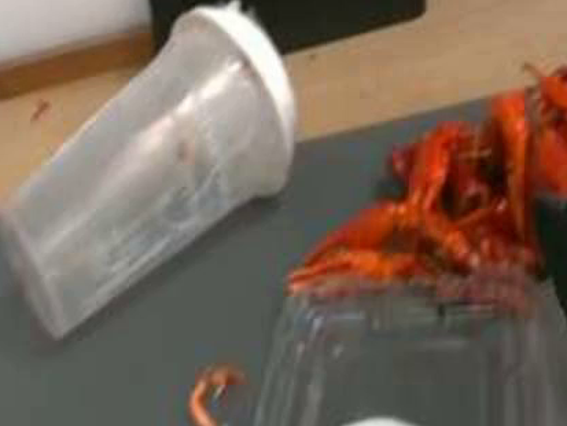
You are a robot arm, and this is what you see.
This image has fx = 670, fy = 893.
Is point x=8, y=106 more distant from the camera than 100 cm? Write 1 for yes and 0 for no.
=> 0
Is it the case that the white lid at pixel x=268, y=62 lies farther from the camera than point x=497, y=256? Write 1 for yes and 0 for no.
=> 1
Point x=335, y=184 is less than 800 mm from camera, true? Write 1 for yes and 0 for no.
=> 1
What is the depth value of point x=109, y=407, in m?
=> around 0.284 m
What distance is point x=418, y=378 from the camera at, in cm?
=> around 26.5 cm
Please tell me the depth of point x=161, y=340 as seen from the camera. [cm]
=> around 31.1 cm
